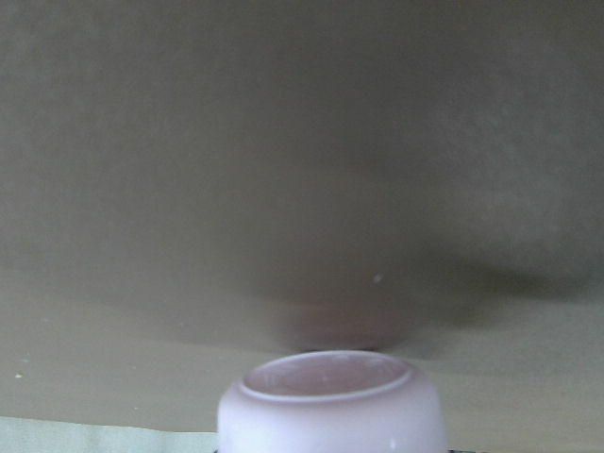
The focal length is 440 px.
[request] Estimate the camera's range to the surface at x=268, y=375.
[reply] Approximately 4.1 in
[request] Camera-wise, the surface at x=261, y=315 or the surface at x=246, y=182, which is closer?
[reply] The surface at x=246, y=182
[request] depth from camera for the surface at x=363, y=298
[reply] Approximately 3.8 in
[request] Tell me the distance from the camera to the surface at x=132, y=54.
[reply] Approximately 1.7 in
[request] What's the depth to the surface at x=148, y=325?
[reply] Approximately 4.8 in
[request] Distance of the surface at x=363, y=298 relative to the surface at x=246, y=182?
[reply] Approximately 1.8 in
